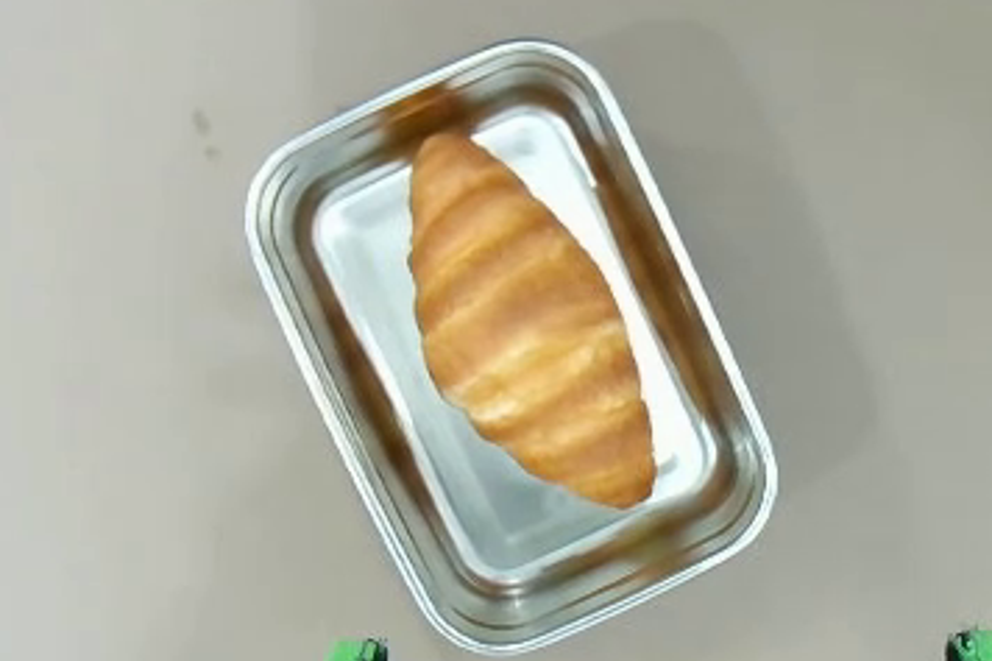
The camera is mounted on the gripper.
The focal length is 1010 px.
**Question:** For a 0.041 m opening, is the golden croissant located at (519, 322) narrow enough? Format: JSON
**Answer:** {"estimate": false}

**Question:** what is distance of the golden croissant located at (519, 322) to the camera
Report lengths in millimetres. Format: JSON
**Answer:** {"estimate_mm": 329}

